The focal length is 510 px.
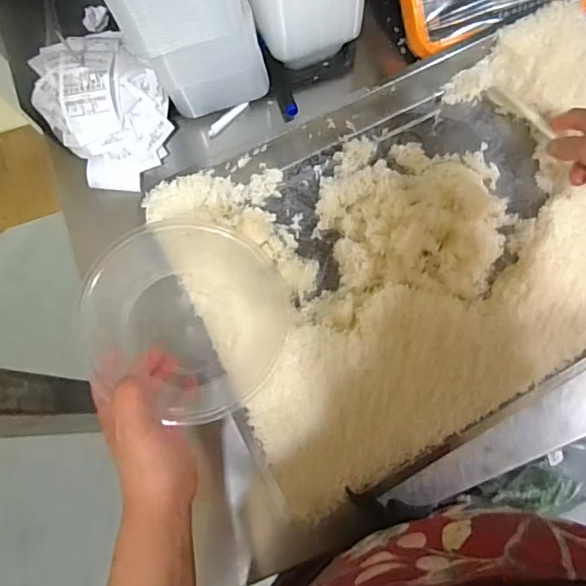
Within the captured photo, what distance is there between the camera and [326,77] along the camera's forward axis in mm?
652

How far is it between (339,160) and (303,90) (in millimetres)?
123

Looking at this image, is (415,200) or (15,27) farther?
(15,27)

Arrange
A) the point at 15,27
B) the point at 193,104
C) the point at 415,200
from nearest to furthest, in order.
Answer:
the point at 415,200, the point at 193,104, the point at 15,27

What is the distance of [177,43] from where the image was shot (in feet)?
1.677

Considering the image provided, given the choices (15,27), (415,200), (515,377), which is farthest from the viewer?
(15,27)

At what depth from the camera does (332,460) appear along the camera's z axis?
0.490m

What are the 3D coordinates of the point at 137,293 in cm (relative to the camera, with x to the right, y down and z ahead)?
(-14.5, -0.1, 50.5)

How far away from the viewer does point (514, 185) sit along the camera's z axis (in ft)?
1.948

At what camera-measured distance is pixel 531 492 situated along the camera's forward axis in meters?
0.944

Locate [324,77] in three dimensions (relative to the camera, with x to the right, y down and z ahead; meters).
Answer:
(0.044, -0.284, 0.651)

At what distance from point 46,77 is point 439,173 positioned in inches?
17.95

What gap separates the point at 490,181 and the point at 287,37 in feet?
0.958

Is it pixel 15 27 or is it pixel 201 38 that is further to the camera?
pixel 15 27

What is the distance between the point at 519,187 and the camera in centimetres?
59.2

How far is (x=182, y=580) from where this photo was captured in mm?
383

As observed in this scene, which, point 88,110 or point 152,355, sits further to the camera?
point 88,110

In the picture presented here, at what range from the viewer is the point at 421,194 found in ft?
1.854

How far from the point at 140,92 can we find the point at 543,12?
0.495m

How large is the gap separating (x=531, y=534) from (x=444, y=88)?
21.05 inches

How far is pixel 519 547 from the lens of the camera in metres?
0.244

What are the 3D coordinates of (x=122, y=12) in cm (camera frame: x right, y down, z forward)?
(-15.0, -25.5, 46.7)

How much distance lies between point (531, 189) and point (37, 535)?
1.335 metres
